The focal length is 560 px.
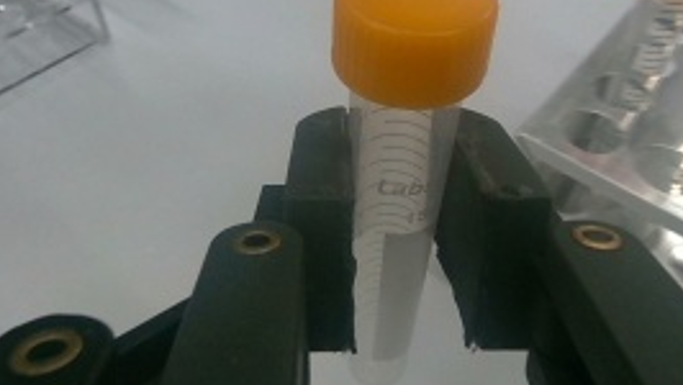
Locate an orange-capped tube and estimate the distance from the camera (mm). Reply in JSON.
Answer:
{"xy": [401, 147], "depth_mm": 75}

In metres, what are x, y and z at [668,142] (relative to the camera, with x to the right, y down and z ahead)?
(0.099, -0.015, 0.165)

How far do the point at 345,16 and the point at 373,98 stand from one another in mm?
10

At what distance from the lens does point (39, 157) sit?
0.840ft

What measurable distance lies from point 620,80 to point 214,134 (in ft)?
0.576

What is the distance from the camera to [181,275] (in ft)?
0.722

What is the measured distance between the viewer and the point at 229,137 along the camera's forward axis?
0.873 feet

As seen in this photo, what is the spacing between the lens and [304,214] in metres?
0.077

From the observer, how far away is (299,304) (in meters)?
0.064

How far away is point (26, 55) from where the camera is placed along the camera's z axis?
11.10 inches

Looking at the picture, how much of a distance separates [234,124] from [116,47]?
94mm

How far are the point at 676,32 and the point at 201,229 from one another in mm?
187

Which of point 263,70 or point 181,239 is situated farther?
point 263,70

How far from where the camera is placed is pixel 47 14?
0.279 metres

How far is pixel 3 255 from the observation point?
8.83 inches

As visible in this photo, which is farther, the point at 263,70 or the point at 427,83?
the point at 263,70

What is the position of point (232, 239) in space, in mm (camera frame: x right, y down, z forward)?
(-14, 6, 74)

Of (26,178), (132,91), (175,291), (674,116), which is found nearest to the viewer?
(674,116)
